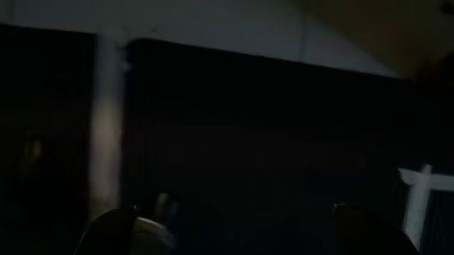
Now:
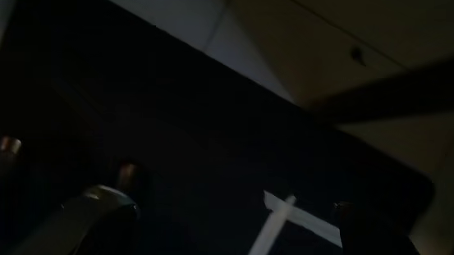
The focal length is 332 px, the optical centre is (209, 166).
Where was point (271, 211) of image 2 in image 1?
[411, 185]
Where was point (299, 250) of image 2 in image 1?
[452, 215]
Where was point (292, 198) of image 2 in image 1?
[427, 166]
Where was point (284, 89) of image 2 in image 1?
[386, 68]
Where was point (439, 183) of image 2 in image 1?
out of view
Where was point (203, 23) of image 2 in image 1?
[291, 36]
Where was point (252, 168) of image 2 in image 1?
[381, 152]
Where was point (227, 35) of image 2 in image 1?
[317, 38]
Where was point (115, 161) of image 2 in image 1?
[254, 189]
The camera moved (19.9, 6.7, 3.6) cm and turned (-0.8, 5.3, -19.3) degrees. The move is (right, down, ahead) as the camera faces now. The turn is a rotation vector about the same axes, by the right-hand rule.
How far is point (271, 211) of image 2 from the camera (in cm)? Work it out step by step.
Same point in image 1: (411, 185)
Lens distortion: small
Corrected for the turn = (411, 185) rotated by (0.8, -5.3, 19.3) degrees = (356, 237)
Disparity in x = 356 - 271 = 85 px
Pixels from centre = 356 - 209 = 147 px
Depth = (focal length * move right - pixels from centre * move ahead) / disparity = (332 * 19.9 - 147 * 3.6) / 85 = (6606.8 - 529.2) / 85 = 6077.6 / 85 = 71.5 cm
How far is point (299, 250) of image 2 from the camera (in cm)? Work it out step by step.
Same point in image 1: (452, 215)
Lens distortion: small
Corrected for the turn = (452, 215) rotated by (0.8, -5.3, 19.3) degrees = (381, 276)
Disparity in x = 381 - 299 = 82 px
Pixels from centre = 381 - 209 = 172 px
Depth = (focal length * move right - pixels from centre * move ahead) / disparity = (332 * 19.9 - 172 * 3.6) / 82 = (6606.8 - 619.2) / 82 = 5987.6 / 82 = 73.0 cm
